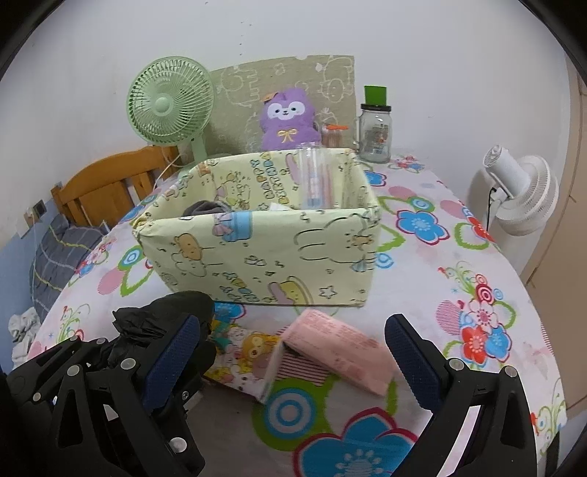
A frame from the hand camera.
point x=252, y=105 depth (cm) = 53.4
